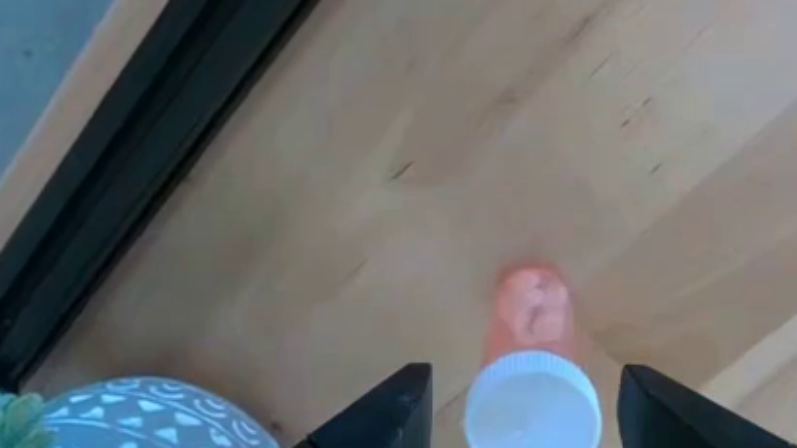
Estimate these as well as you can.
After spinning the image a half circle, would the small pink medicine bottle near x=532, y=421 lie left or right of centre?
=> left
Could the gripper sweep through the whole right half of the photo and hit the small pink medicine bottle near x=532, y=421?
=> yes
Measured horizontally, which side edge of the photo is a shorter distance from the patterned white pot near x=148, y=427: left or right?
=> left
